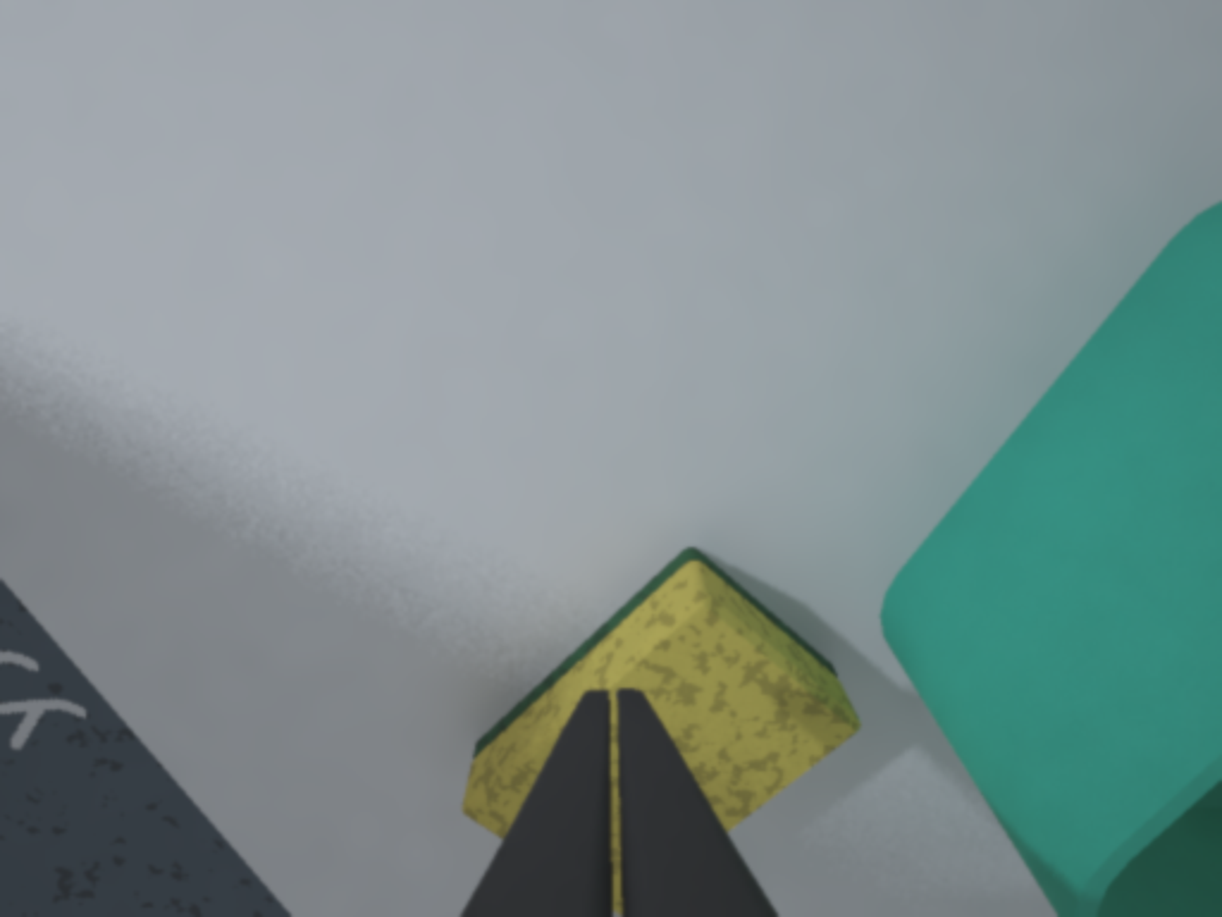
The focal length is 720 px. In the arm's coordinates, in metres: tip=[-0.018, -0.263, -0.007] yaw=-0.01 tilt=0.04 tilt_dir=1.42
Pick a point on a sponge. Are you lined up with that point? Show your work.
Sponge: at (700, 688)
Going straight down, the gripper lands at: (609, 544)
Error right in the image ≈ 0.020 m
Error up in the image ≈ -0.024 m
Image right, in the arm's axes = (cos(yaw), sin(yaw)) = (cos(-0.01), sin(-0.01)) = (1.000, -0.010)
Image up, in the arm's axes = (-sin(yaw), cos(yaw)) = (0.010, 1.000)
Move = error right × image right + error up × image up = 0.020 × (1.000, -0.010) + (-0.024) × (0.010, 1.000) = (0.020, -0.024) m
Goal = tip + move = (-0.018, -0.263) + (0.020, -0.024) = (0.002, -0.287) m
Length of the move = √(0.020² + (-0.024)²) = 0.031 m
Lined up (within 0.02 m)? 0.031 ≥ 0.02, so no
